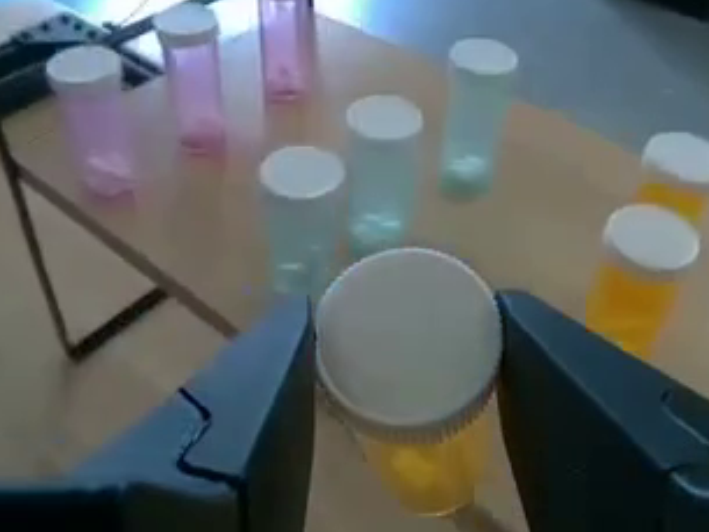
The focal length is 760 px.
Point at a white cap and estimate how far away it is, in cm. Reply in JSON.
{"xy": [405, 312], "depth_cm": 10.3}
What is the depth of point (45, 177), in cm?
32.5
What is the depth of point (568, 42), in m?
2.383
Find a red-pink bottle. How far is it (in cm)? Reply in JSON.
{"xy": [287, 10], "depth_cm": 35.1}
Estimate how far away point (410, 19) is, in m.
2.455
